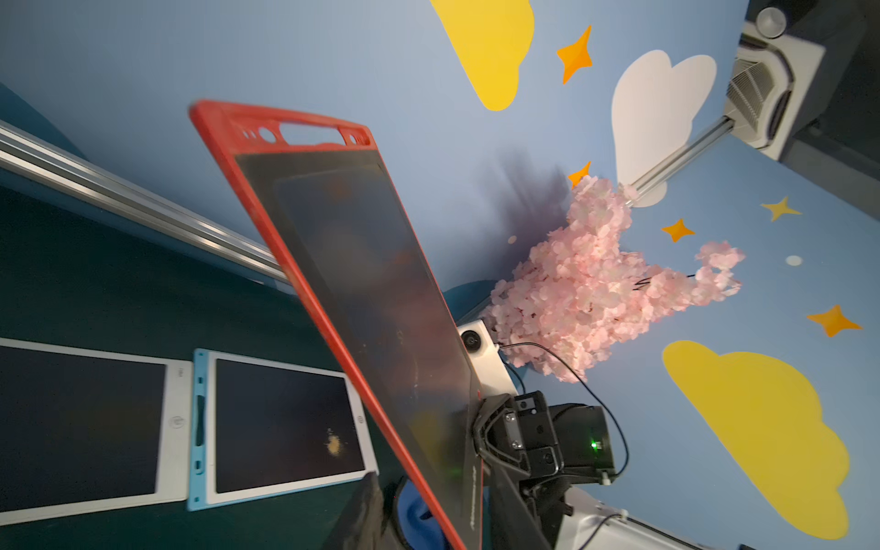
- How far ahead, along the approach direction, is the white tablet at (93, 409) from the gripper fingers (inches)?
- 5.9 inches
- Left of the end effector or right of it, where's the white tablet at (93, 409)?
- Left
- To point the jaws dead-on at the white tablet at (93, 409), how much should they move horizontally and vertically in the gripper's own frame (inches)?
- 12.7 inches to the left, 5.3 inches down
